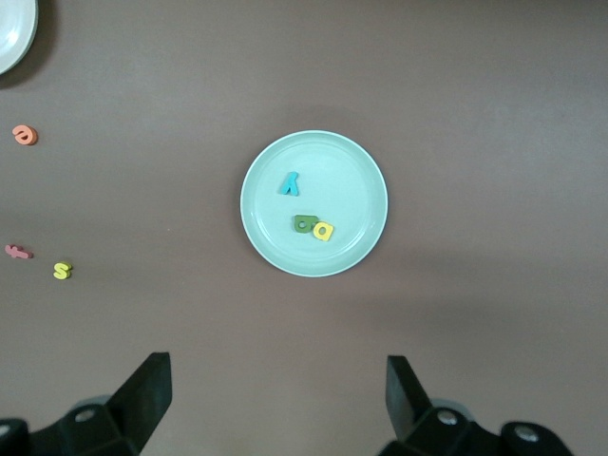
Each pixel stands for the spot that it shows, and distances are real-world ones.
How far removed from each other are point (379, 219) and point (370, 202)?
2.6 centimetres

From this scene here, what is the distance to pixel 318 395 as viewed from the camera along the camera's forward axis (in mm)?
575

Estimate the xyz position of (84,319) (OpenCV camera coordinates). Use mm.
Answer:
(-338, 137, 553)

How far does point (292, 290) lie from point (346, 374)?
161 mm

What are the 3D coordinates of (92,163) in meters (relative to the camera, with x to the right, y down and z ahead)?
(-0.299, -0.092, 0.510)

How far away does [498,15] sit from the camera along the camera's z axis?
1.551 feet

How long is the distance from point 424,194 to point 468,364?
27.6 centimetres

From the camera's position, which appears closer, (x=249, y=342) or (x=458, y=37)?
(x=458, y=37)

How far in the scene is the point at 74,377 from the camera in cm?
57.2

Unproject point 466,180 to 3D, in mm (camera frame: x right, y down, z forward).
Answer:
(224, -69, 512)

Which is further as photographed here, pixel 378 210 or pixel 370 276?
pixel 370 276

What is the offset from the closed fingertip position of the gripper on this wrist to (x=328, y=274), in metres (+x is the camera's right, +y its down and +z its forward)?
(0.042, 0.003, 0.356)

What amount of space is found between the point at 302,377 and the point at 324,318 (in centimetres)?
10.4

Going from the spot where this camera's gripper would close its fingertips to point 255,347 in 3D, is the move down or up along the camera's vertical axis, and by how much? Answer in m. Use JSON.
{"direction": "down", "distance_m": 0.120}

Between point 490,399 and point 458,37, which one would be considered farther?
point 490,399

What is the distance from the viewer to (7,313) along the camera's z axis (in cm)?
55.2

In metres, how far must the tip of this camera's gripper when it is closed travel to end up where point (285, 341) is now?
0.410

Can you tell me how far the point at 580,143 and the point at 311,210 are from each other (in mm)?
384

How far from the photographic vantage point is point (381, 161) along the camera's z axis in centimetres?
50.8

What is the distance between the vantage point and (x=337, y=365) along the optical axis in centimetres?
56.5

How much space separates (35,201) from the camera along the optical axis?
20.45 inches

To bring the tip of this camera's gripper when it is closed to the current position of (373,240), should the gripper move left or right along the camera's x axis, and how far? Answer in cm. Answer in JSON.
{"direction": "right", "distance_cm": 10.4}

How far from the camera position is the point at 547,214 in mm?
521

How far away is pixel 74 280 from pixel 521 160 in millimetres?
666

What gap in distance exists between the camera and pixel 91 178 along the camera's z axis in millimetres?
513
